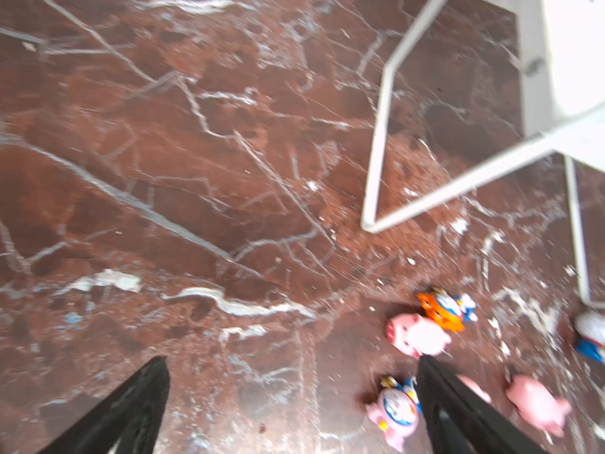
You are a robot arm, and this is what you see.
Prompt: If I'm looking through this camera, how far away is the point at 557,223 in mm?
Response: Seen from the camera, the point at 557,223 lies at a depth of 337 mm.

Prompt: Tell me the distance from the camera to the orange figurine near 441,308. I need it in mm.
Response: The distance from the camera to the orange figurine near 441,308 comes out to 235 mm.

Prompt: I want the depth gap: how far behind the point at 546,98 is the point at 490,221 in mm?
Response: The depth of the point at 490,221 minus the depth of the point at 546,98 comes out to 193 mm.

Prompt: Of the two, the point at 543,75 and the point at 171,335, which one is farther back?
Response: Between the point at 543,75 and the point at 171,335, the greater distance from the camera belongs to the point at 171,335.

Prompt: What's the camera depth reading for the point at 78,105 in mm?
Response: The z-distance from the camera to the point at 78,105 is 216 mm.

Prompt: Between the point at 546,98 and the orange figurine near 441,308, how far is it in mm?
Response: The direct distance between the orange figurine near 441,308 and the point at 546,98 works out to 171 mm.

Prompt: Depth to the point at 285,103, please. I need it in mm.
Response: The depth of the point at 285,103 is 273 mm.

